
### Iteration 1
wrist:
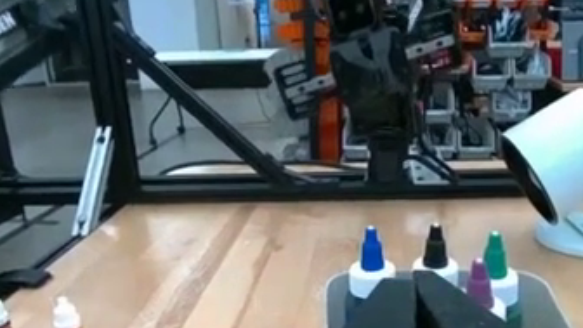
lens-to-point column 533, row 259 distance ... 54 centimeters
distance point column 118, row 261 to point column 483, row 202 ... 44 centimeters
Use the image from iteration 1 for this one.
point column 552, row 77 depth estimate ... 215 centimeters

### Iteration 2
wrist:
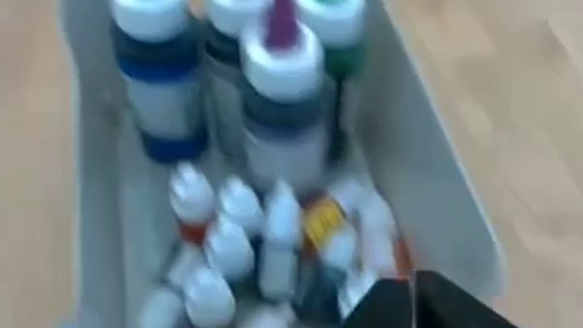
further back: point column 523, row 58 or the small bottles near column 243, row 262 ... Point column 523, row 58
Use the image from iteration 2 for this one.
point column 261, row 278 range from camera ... 24 centimeters
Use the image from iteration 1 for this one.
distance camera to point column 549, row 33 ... 216 centimeters
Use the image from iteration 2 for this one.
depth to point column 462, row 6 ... 38 centimeters
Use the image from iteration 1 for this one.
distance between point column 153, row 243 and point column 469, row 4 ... 185 centimeters
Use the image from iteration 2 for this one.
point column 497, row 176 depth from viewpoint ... 29 centimeters
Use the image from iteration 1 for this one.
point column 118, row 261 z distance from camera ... 62 centimeters
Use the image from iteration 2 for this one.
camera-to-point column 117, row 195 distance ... 27 centimeters
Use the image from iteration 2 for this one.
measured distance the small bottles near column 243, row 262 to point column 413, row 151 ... 8 centimeters
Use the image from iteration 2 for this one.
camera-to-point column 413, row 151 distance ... 24 centimeters
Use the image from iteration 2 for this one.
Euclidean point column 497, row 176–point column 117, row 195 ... 19 centimeters
